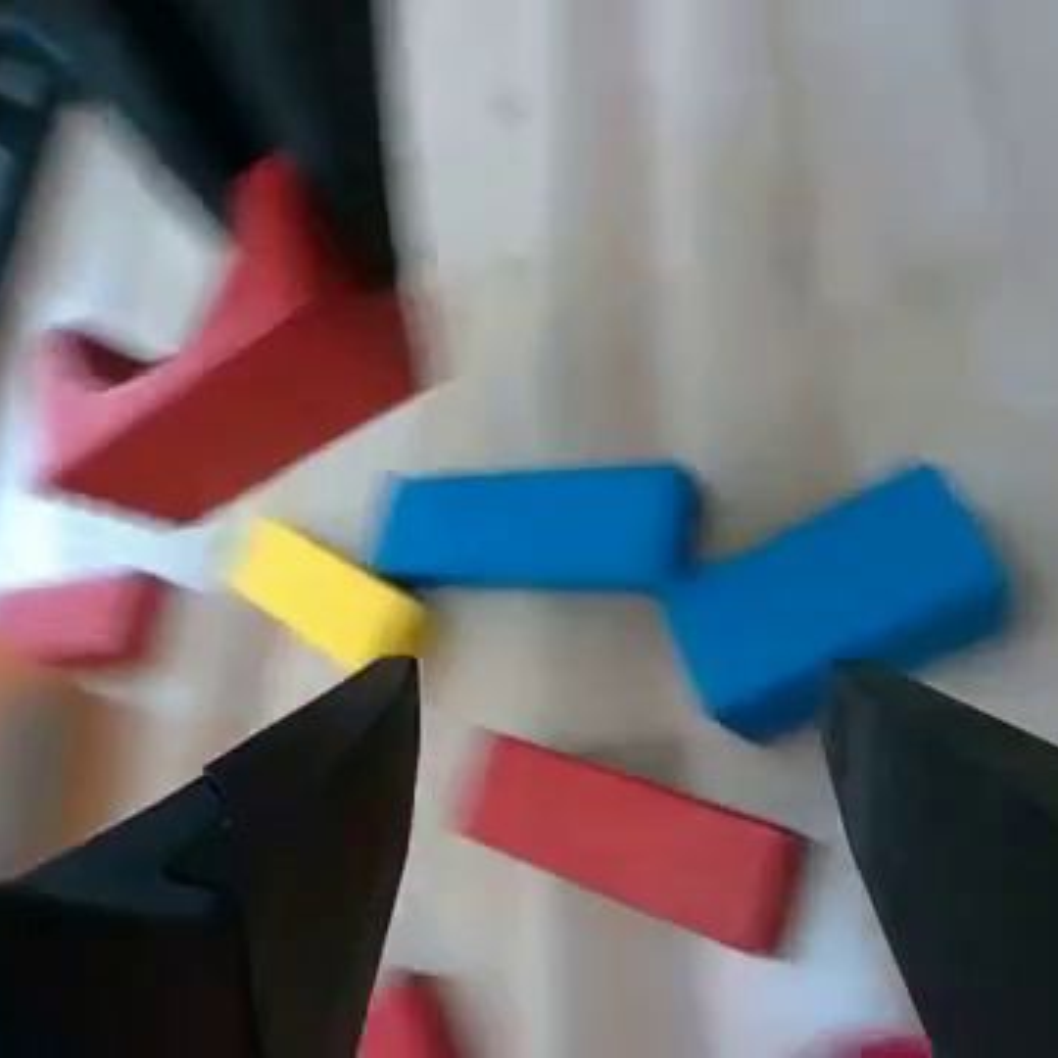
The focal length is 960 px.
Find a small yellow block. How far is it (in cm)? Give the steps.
Location: (327, 592)
Edge pixels: (303, 642), (349, 563)
Apparent size = sqrt((349 - 303)^2 + (642 - 563)^2) = 91 px
Actual size: about 2.5 cm
Depth = focal length * actual size / apparent size = 960 * 2.5 / 91 = 26.4 cm
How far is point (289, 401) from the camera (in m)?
0.138
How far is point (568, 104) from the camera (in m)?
0.326
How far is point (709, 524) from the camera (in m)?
0.234
